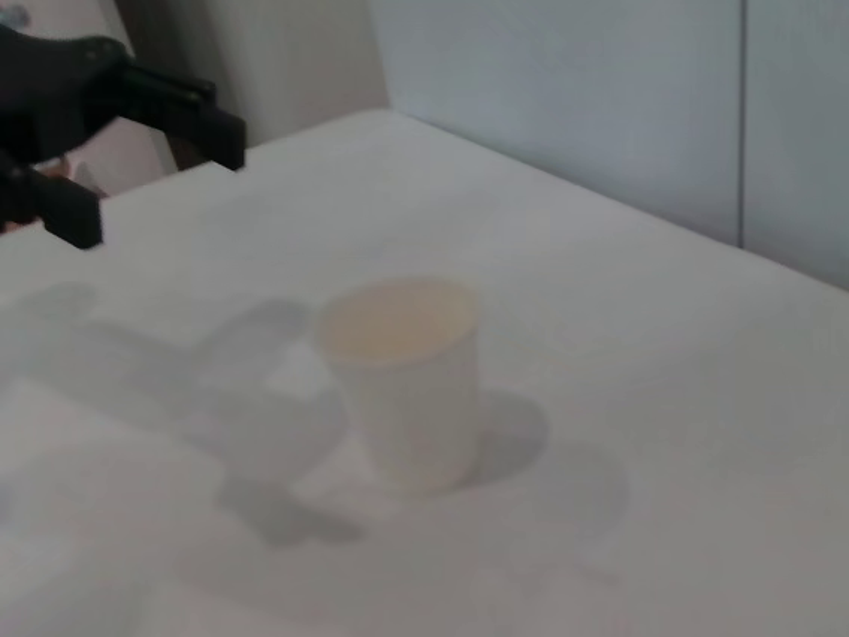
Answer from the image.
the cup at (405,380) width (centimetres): 6.0
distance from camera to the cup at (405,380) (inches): 14.4
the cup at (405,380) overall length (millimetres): 94
